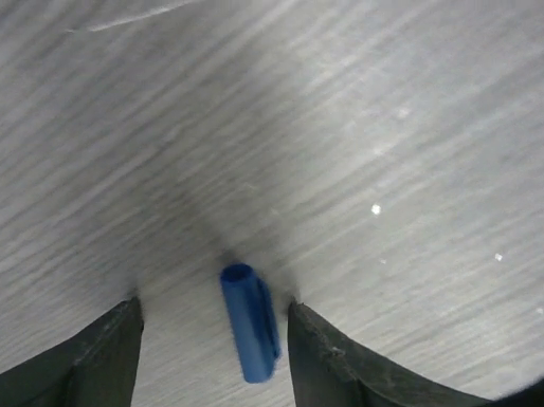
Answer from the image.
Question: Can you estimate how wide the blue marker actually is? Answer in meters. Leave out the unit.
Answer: 0.015

